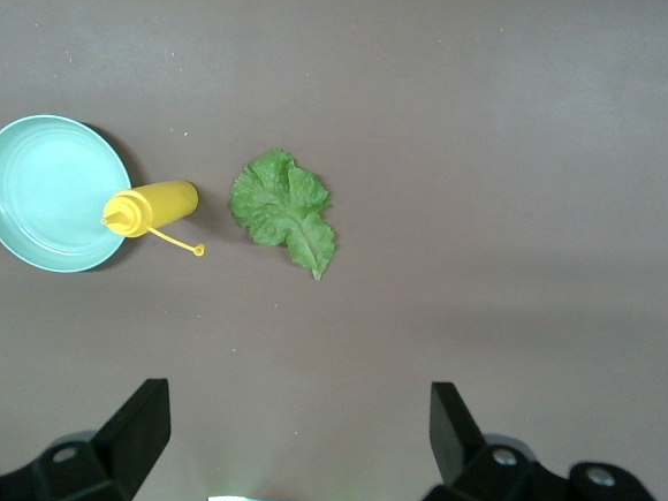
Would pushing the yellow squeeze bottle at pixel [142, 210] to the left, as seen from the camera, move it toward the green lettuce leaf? no
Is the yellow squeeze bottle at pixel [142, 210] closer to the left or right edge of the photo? left
